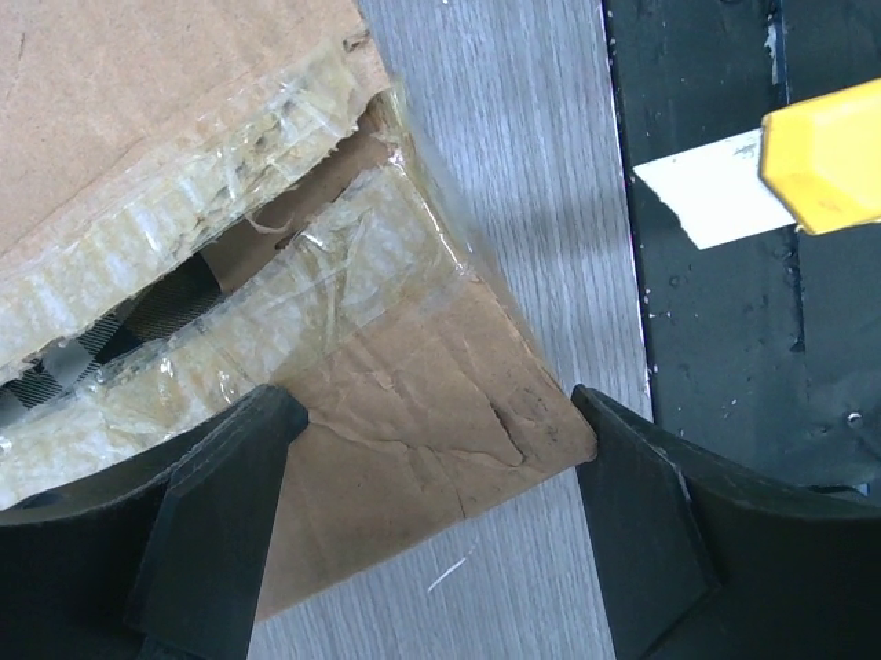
[request] If the gripper must move toward the yellow box cutter @ <826, 172>, should it shift right or left in the camera image?
[reply] Right
[request] Should a person facing the camera turn right to look at the yellow box cutter @ <826, 172>?
[reply] No
